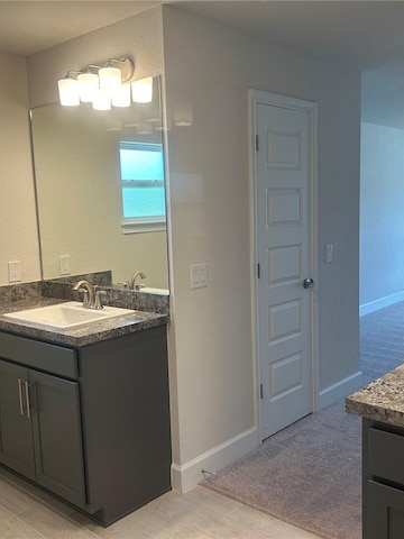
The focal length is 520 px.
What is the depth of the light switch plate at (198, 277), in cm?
263.3
